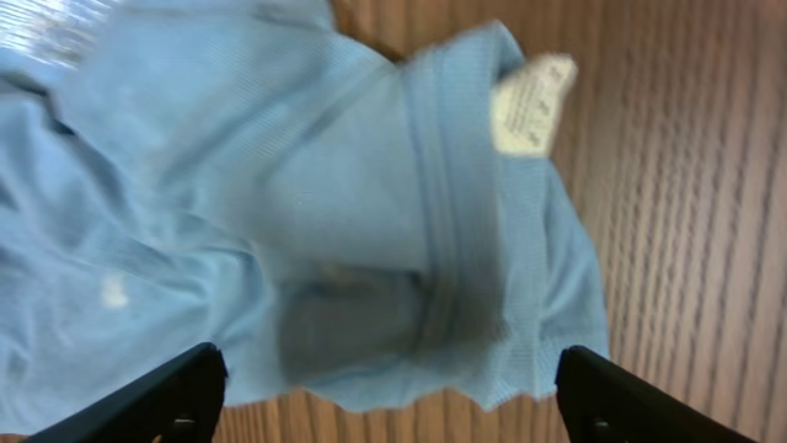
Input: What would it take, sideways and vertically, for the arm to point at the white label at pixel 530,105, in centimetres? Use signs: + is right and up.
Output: (+4, +5)
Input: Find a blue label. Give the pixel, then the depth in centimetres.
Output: not visible
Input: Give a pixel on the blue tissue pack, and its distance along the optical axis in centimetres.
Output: not visible
